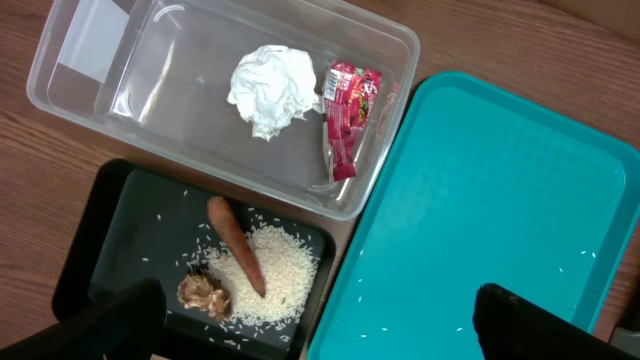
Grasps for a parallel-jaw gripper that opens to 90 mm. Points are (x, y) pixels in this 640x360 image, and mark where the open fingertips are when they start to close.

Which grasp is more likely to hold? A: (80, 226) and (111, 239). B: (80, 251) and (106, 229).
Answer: A

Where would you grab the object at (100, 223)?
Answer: [[68, 233], [133, 207]]

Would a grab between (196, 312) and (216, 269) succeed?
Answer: Yes

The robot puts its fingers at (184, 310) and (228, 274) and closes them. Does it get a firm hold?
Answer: Yes

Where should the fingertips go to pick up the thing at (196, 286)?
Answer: [[198, 314], [220, 270]]

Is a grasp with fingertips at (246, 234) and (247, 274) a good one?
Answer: No

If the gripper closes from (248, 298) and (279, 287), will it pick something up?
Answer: No

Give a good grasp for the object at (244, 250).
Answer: [[228, 257], [258, 240]]

